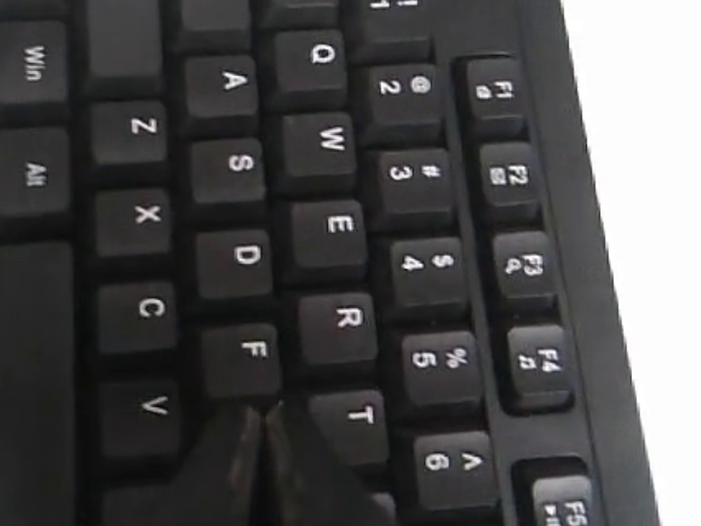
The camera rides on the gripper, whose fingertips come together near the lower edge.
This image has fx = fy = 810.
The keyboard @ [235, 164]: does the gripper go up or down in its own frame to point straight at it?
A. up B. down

A

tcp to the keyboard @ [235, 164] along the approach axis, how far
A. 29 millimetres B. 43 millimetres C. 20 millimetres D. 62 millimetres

D

